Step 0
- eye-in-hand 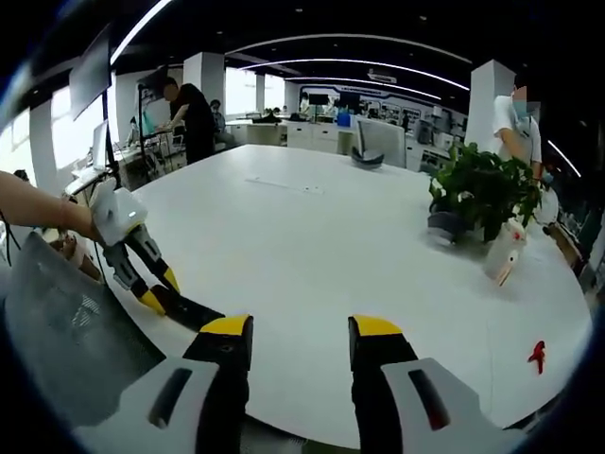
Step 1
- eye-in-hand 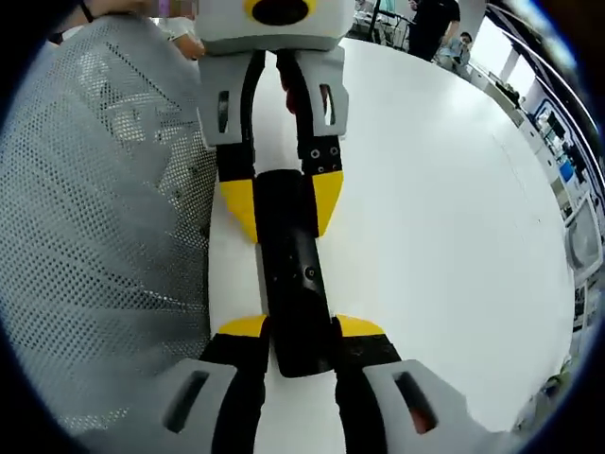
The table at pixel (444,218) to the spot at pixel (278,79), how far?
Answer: The real-world distance between the table at pixel (444,218) and the spot at pixel (278,79) is approximately 29 centimeters.
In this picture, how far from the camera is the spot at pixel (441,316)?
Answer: From the look of it, the spot at pixel (441,316) is 13 centimeters from the camera.
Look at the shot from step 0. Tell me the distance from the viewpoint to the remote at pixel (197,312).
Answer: The remote at pixel (197,312) lies at roughly 24 centimeters from the camera.
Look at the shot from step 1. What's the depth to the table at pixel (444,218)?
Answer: The camera's distance to the table at pixel (444,218) comes out to 16 centimeters.
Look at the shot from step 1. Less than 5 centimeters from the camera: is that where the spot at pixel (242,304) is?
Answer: No.
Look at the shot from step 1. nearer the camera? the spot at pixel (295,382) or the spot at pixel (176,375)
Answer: Out of the spot at pixel (295,382) and the spot at pixel (176,375), closest to the camera is the spot at pixel (176,375).
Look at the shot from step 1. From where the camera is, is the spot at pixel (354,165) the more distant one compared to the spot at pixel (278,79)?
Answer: No.
